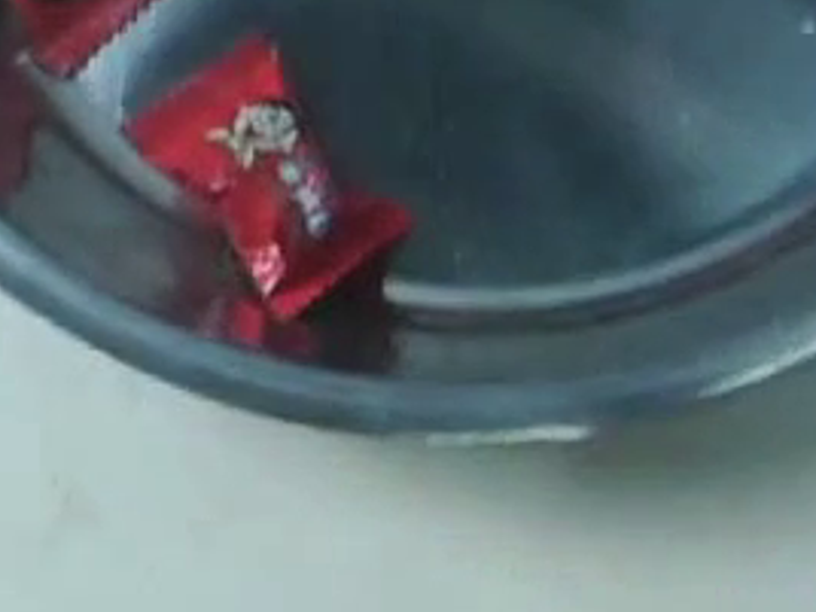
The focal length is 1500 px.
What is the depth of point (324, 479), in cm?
25.3
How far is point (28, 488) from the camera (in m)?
0.259
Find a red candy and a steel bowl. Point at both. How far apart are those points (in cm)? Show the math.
Red candy: pixel (232, 135), depth: about 24.2 cm
Steel bowl: pixel (698, 98), depth: about 25.0 cm
Difference in the image plane: about 7.6 cm
Depth difference = 25.0 - 24.2 = 0.8 cm
Distance = sqrt(difference in the image plane^2 + depth difference^2) = sqrt(7.6^2 + 0.8^2) = 7.6 cm
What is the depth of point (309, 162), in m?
0.242
